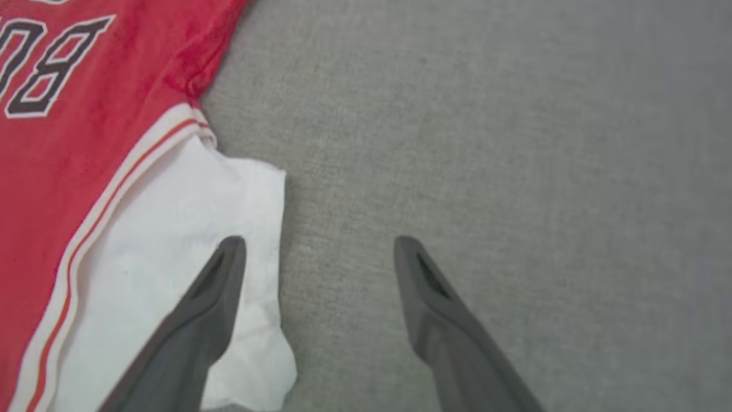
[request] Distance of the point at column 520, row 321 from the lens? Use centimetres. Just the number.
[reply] 15.8
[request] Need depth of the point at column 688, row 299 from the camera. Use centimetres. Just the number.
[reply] 16.6
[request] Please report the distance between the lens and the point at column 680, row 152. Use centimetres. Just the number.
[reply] 18.8
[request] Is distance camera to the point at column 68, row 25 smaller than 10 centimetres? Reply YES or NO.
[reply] NO.
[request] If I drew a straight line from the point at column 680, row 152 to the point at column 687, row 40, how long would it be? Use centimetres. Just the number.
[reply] 7.1
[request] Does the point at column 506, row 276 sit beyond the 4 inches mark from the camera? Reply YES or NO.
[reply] YES.
